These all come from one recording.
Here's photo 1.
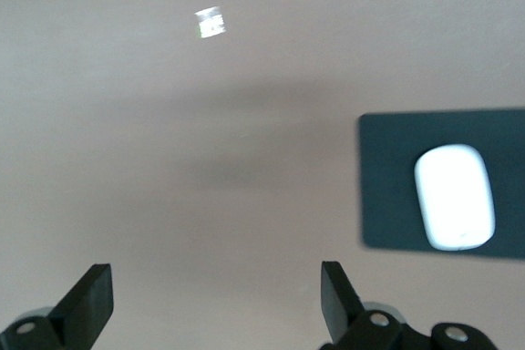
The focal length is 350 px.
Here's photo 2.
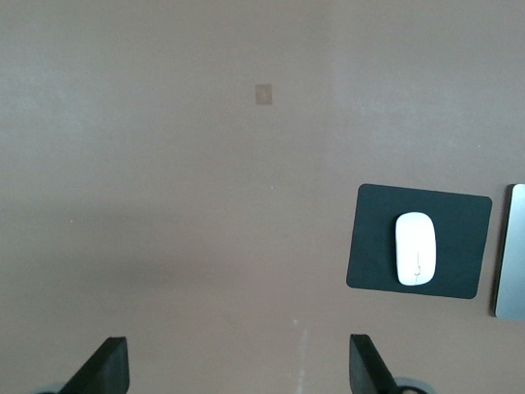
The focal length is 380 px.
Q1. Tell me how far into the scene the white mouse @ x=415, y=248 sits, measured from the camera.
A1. 54.9 centimetres.

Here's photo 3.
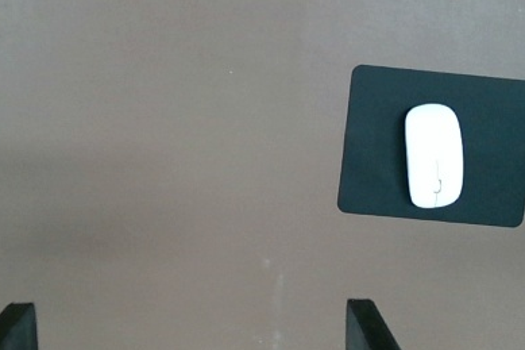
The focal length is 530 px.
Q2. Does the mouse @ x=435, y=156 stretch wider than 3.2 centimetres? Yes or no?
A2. Yes

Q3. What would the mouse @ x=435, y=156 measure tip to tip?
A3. About 11.0 centimetres, I think.

